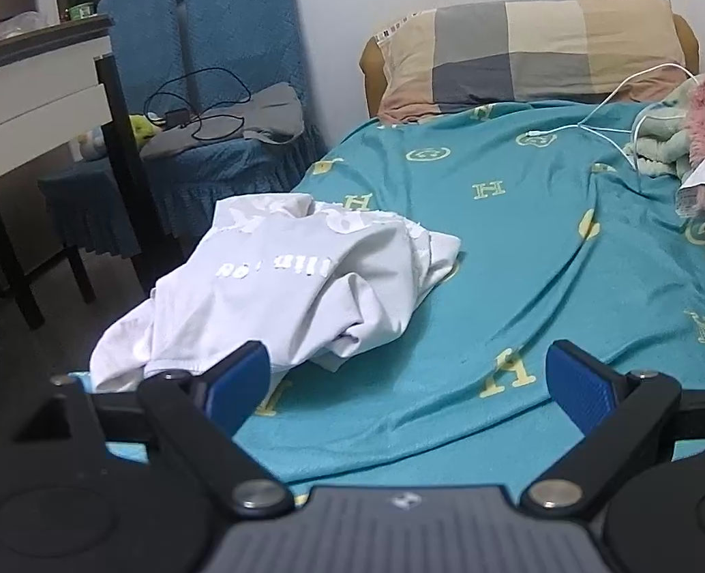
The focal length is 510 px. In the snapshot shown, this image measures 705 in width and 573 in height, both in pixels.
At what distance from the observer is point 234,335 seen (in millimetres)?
369

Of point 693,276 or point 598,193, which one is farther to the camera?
point 598,193

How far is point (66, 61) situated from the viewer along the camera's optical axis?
0.69 meters

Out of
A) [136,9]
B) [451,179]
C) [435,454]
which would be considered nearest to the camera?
[435,454]

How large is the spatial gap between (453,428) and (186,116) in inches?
49.27

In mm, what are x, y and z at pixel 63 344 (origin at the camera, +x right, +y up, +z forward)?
(-849, -189, 1315)

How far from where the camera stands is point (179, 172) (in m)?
1.14

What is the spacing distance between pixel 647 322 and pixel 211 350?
0.35 meters

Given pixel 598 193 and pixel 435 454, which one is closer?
pixel 435 454

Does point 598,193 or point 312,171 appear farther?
point 312,171

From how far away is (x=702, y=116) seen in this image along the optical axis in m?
0.50

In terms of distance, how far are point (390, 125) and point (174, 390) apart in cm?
97.4

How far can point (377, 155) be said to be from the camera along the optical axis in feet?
2.75

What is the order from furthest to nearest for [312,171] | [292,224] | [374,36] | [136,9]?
1. [136,9]
2. [374,36]
3. [312,171]
4. [292,224]

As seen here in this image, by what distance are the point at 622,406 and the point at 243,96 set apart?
4.812 ft

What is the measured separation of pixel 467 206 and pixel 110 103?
0.67 m

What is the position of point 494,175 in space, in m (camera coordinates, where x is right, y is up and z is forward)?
(0.198, 0.154, 0.679)

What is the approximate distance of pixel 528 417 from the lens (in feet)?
1.04

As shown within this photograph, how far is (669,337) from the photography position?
0.35m

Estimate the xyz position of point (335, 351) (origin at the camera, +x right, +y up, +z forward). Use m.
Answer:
(-0.013, -0.046, 0.357)

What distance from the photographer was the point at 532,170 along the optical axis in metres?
0.67

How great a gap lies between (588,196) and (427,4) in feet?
2.87

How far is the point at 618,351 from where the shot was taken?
1.108 ft
